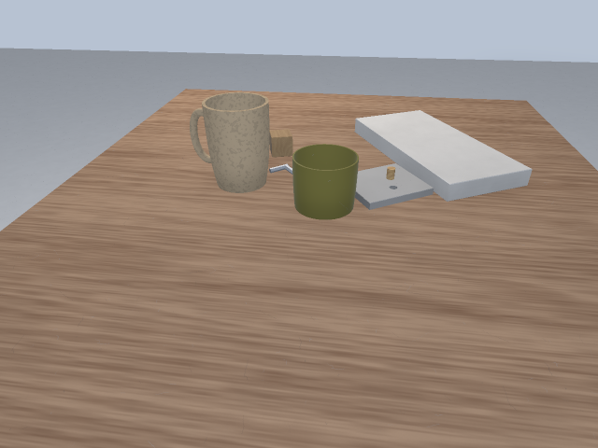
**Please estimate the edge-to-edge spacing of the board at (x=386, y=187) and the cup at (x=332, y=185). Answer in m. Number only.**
0.007

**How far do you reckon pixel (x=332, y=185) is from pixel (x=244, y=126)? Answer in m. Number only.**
0.125

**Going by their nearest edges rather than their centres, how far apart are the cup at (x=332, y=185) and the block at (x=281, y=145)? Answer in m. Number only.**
0.115

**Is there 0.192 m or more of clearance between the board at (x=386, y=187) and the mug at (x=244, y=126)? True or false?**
false

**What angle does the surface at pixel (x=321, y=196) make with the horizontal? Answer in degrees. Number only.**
88

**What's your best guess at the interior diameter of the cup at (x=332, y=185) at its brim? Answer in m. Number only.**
0.072

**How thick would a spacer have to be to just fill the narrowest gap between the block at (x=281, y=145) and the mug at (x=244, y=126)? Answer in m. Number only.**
0.050

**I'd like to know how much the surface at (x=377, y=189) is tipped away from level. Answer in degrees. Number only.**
0

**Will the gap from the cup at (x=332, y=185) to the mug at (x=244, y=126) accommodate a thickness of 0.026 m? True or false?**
true

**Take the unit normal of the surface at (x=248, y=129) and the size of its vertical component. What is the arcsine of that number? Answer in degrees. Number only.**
1

